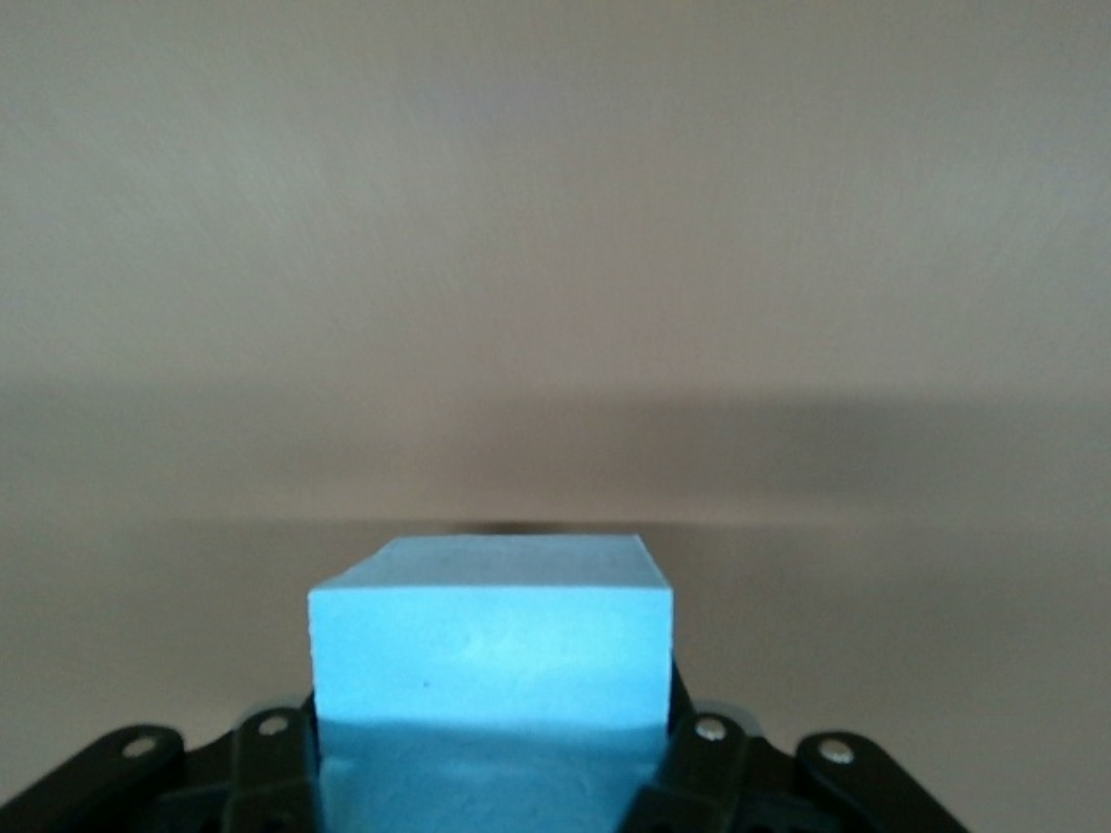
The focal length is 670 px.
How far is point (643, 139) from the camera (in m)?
0.18
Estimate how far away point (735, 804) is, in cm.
9.7
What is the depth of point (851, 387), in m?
0.19
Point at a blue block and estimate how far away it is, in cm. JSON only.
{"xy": [492, 669], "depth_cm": 11.4}
